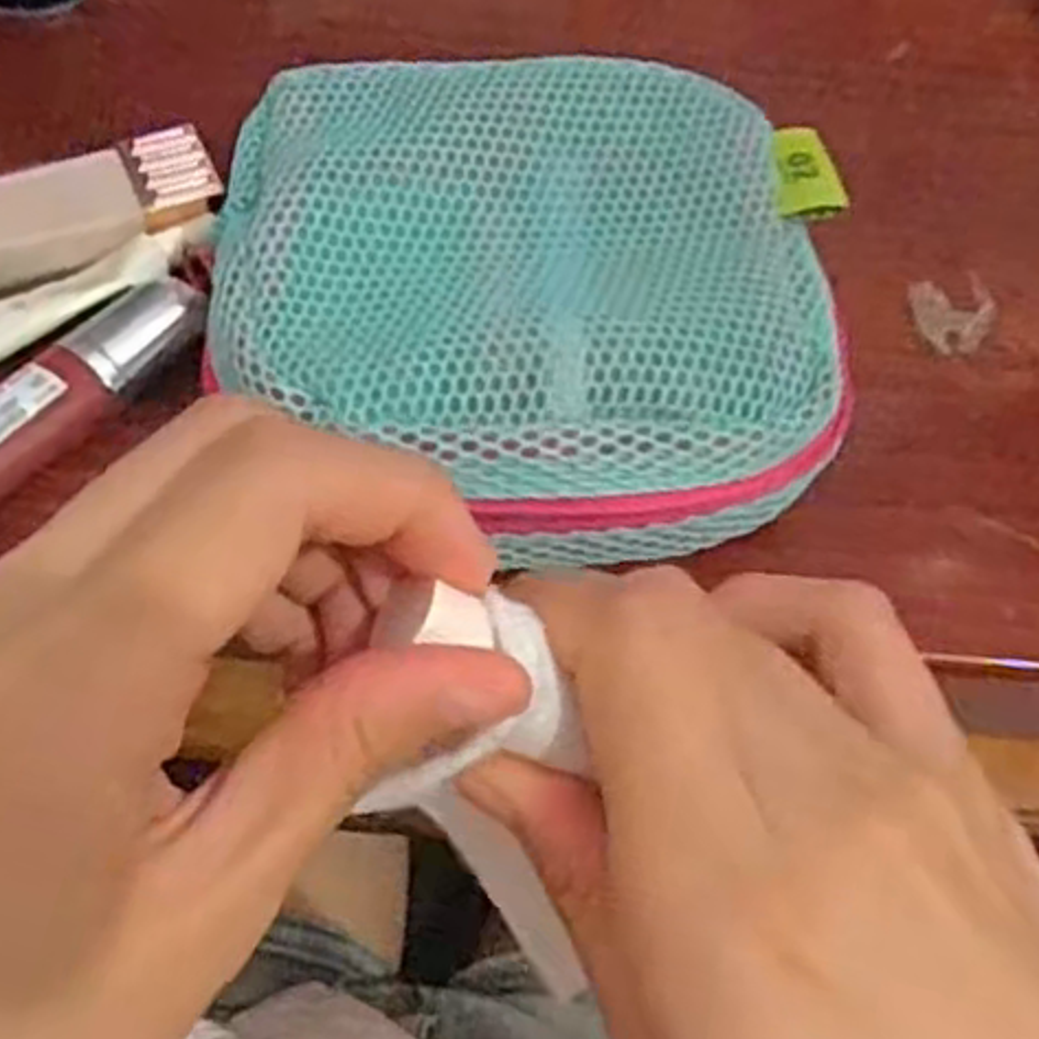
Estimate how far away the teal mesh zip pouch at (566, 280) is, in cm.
33.1
